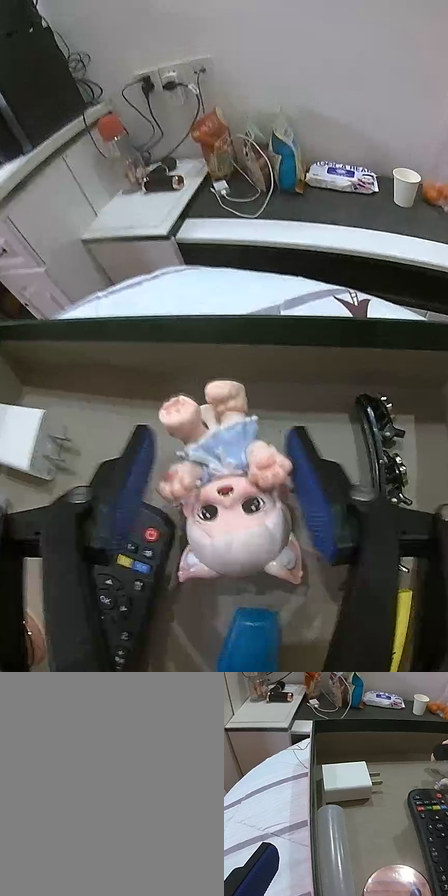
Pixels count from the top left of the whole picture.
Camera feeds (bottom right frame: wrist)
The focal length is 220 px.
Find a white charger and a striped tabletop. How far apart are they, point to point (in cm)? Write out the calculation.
White charger: at (345, 780), depth ~ 22.3 cm
Striped tabletop: at (247, 816), depth ~ 20.6 cm
Difference across the image ~ 11.2 cm
Depth difference = 22.3 - 20.6 = 1.7 cm
Straight-line distance = sqrt(difference across the image**2 + depth difference**2) = sqrt(11.2**2 + 1.7**2) = 11.3 cm
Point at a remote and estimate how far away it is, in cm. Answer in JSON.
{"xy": [438, 849], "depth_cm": 18.8}
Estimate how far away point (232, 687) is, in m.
0.767
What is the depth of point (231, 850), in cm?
17.6
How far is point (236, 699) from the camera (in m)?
0.828
